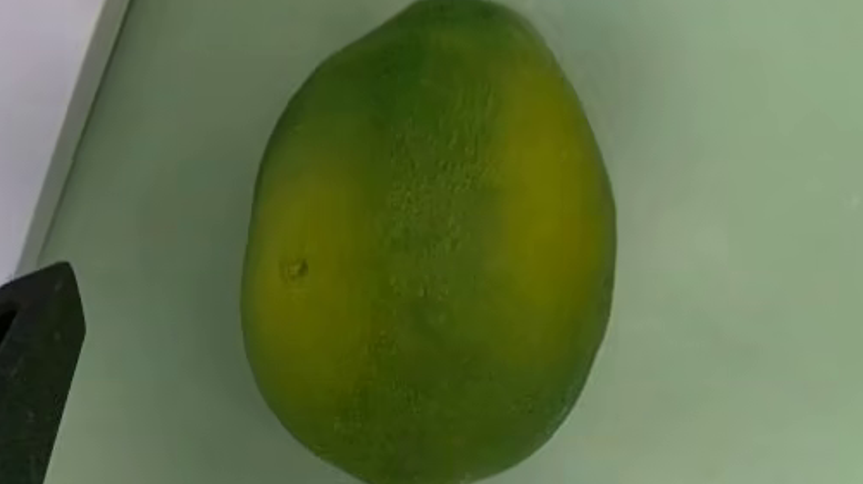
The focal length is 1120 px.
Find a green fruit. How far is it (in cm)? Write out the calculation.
Location: (429, 255)
Endpoints: (250, 223), (614, 275)
Size in pixels = sqrt((614 - 250)^2 + (275 - 223)^2) = 368 px
Real size ≈ 5.9 cm
Distance = focal length * real size / size in pixels = 1120 * 5.9 / 368 = 18.0 cm
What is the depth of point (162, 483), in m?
0.228
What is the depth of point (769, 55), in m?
0.231
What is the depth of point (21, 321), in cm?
10.6
